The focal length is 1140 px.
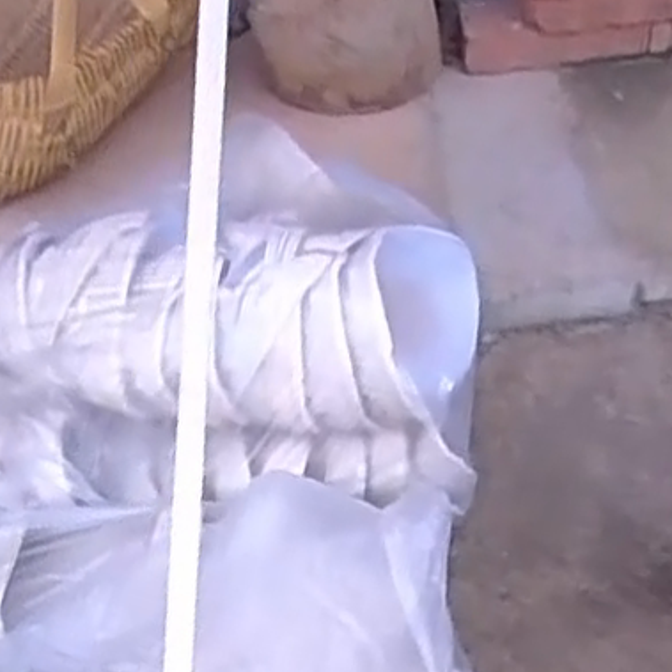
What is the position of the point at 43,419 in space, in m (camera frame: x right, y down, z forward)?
(-0.239, 0.069, 0.925)

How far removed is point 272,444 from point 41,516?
195 mm

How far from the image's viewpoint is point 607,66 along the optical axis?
1.557 metres

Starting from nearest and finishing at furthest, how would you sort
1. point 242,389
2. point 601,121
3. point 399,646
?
point 399,646
point 242,389
point 601,121

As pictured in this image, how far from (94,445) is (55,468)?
0.119 feet

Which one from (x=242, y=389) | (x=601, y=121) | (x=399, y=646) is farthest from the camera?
(x=601, y=121)

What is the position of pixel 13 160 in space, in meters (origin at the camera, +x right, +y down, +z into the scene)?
(-0.375, -0.201, 1.340)

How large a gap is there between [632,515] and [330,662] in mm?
466

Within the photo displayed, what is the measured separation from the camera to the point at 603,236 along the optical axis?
1339 millimetres

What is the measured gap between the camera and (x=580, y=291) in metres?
1.274

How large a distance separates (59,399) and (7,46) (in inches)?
32.79

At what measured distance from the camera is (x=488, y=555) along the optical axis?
1.040 meters

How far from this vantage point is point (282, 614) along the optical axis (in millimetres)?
714

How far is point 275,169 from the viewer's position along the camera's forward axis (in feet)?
3.458

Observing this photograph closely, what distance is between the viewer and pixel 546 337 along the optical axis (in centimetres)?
124.6

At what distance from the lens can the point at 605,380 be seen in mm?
1193

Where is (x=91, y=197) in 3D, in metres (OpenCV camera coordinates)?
(-0.303, -0.168, 1.427)

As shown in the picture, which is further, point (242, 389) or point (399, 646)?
point (242, 389)

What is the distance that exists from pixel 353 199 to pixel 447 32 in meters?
0.647

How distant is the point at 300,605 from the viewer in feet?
2.338

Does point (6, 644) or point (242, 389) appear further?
point (242, 389)

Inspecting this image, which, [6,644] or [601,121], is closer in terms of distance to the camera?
[6,644]

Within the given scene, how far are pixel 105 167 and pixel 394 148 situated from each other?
15.06 inches
